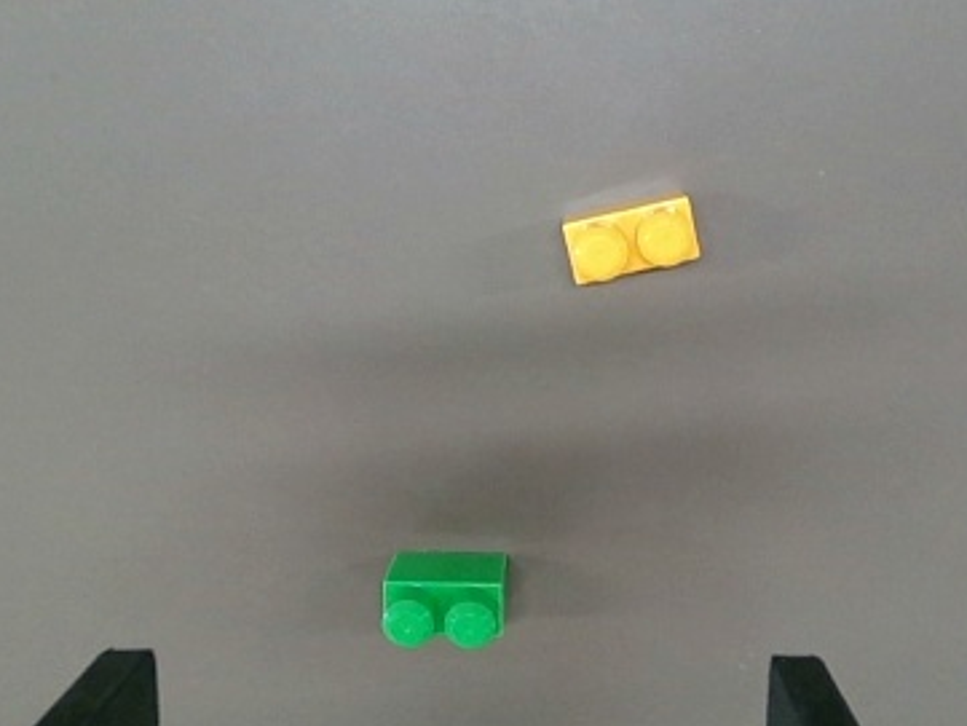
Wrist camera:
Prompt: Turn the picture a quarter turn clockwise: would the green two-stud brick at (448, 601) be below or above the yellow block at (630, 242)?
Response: above

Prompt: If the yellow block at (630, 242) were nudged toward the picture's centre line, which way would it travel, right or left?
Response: left

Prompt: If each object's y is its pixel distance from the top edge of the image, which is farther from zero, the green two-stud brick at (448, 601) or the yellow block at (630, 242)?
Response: the green two-stud brick

